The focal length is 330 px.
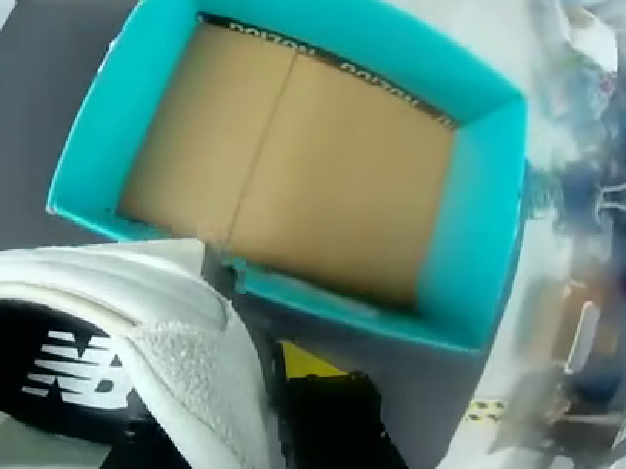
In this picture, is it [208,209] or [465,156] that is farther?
[465,156]

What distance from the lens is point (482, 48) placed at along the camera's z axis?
1386 mm

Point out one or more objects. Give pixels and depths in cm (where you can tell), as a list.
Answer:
- shoebox (479, 222): 34.3 cm
- heel collar (202, 389)

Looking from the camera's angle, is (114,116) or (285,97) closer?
(114,116)

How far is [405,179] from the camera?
41.8 centimetres

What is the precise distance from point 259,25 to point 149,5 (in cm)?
16.1

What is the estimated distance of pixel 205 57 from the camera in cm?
35.0

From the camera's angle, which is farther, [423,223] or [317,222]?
[423,223]

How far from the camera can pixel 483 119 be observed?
372 mm

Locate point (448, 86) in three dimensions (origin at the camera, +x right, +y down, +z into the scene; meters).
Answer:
(0.172, -0.176, 0.345)

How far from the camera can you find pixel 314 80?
38.6cm

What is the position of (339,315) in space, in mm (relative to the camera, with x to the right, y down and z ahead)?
(21, 61, 240)

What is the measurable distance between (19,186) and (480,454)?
2362 millimetres

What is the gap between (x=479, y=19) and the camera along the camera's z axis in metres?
1.389

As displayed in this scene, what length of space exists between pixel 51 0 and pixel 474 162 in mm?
690

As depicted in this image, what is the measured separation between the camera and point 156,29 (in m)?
0.245

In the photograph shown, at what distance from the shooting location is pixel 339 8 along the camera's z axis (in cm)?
27.5

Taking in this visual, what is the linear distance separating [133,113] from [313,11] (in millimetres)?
221
